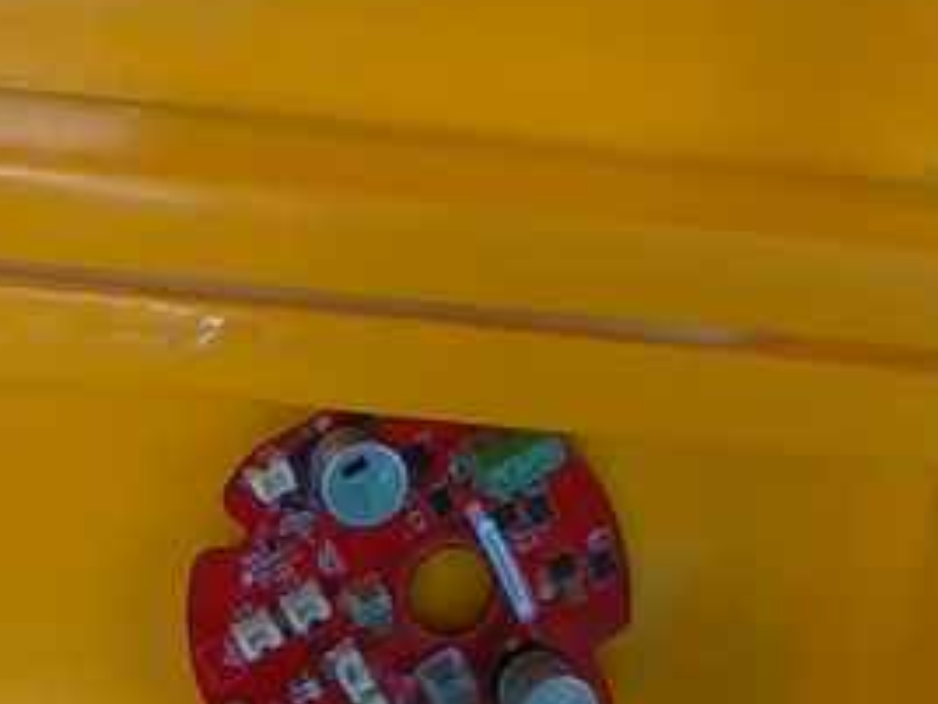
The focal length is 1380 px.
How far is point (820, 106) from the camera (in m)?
0.263
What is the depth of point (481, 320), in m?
0.208
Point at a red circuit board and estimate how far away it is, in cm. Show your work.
Location: (264, 660)
Opposite edges: (192, 599), (603, 640)
Apparent span = √((603 − 192)² + (640 − 599)²) = 413 px
True span ≈ 8.6 cm
Depth = focal length × true span / apparent span = 1380 × 8.6 / 413 = 28.7 cm
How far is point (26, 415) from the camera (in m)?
0.274
